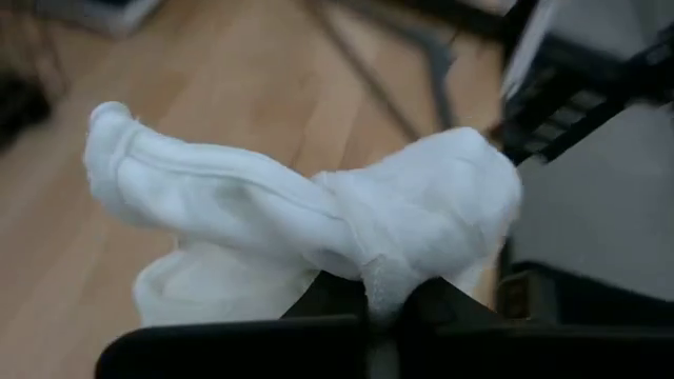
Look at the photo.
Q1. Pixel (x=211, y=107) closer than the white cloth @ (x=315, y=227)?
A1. no

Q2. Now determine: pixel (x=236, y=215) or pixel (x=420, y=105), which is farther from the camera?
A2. pixel (x=420, y=105)

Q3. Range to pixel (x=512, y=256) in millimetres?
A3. 358 mm

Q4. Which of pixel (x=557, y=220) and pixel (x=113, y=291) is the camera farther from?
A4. pixel (x=557, y=220)

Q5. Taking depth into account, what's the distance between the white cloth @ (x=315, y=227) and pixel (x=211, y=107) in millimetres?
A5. 324 mm

